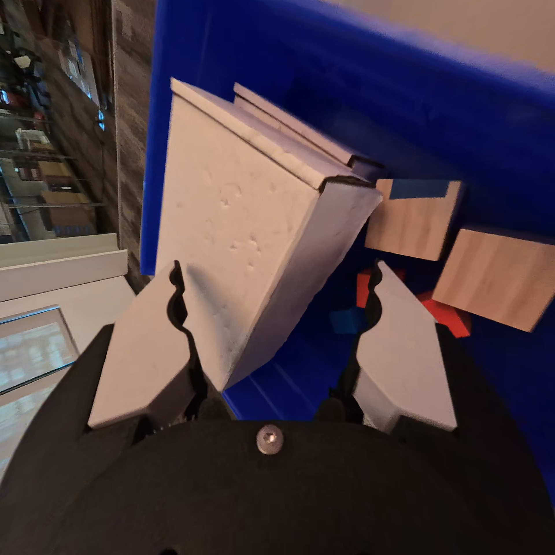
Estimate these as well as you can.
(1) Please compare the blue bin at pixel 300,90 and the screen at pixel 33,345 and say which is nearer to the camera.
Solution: the blue bin
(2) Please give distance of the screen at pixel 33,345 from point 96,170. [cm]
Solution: 209.2 centimetres
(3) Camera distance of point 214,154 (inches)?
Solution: 4.3 inches
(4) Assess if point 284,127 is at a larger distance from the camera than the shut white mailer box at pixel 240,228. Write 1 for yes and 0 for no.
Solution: 1
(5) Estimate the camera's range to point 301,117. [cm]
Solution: 19.0 centimetres
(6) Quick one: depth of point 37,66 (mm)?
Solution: 3380 millimetres
